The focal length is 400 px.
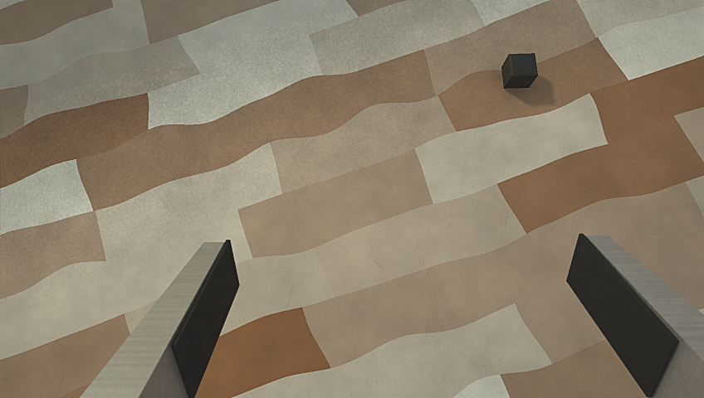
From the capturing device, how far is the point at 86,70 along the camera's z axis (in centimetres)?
37.2

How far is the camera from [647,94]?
34.2 cm

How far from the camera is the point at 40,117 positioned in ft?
1.19

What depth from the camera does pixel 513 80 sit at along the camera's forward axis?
1.095ft

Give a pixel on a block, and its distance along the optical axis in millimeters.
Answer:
(519,70), 328 millimeters

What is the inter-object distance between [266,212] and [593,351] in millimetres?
267

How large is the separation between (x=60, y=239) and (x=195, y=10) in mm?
237

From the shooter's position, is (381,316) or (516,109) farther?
(516,109)

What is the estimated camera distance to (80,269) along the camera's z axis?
32.5cm

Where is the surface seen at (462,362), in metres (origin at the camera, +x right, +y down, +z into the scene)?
(0.081, 0.120, 0.296)

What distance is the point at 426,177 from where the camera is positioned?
332 millimetres

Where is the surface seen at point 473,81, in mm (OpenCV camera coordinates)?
(106, -102, 352)

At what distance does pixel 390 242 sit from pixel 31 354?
29.0cm

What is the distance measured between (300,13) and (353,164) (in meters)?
0.16

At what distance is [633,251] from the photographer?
0.31m

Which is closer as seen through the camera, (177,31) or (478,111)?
(478,111)

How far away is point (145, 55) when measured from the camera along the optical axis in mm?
373

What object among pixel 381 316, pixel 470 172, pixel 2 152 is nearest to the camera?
pixel 381 316
